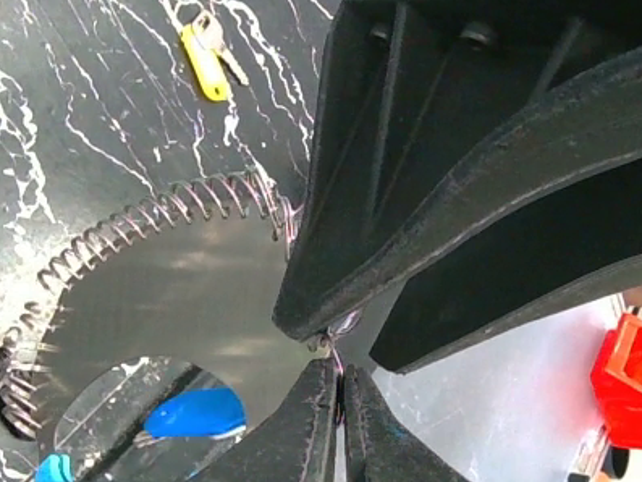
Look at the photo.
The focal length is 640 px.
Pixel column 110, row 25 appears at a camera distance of 38 cm.
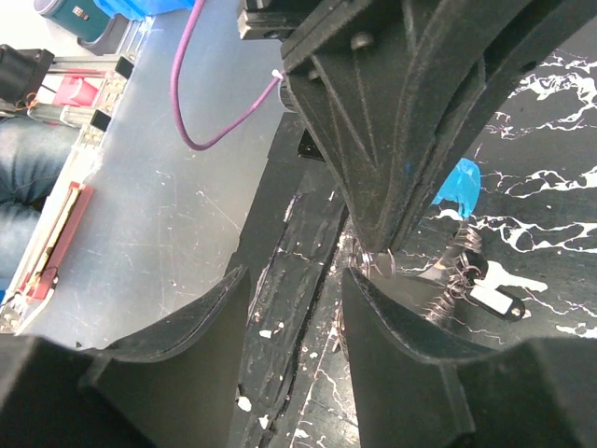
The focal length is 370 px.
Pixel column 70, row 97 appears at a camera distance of 71 cm.
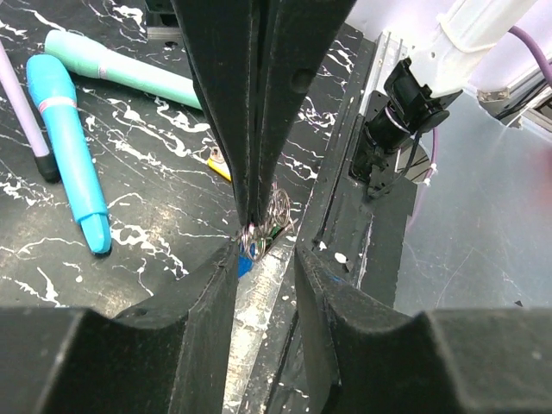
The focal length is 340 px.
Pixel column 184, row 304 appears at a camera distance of 8 cm.
